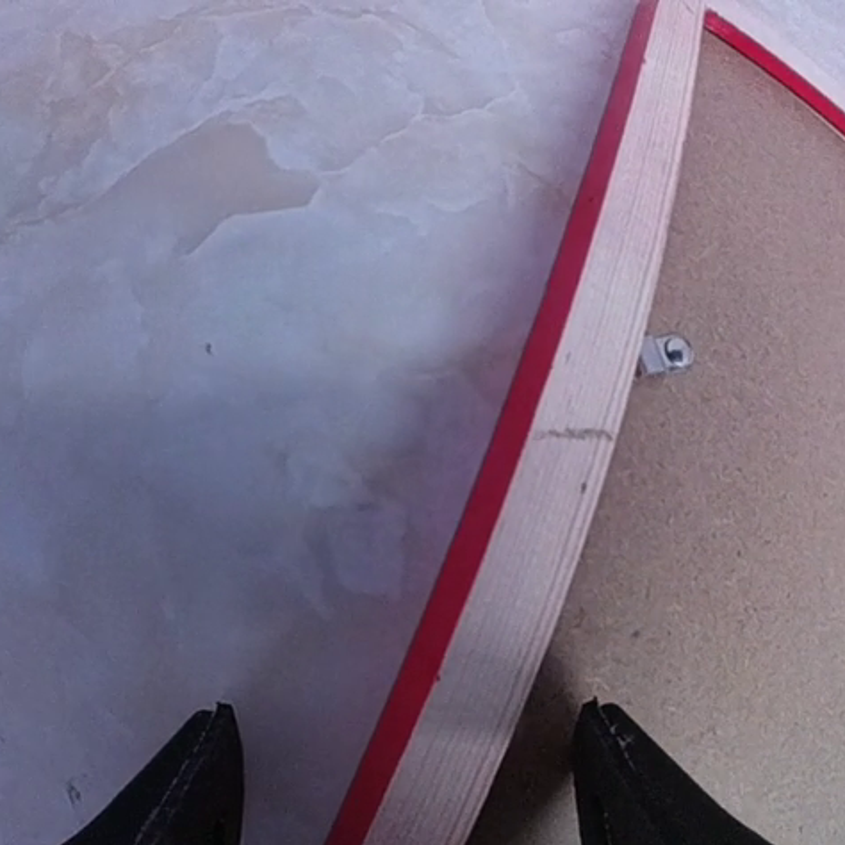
EE-frame vertical error the backing board @ (790, 535):
Up by 0.5 inches
the backing board @ (790, 535) ahead of fingertips along the gripper's pointing direction:
1.4 inches
lateral correction for the backing board @ (790, 535):
Right
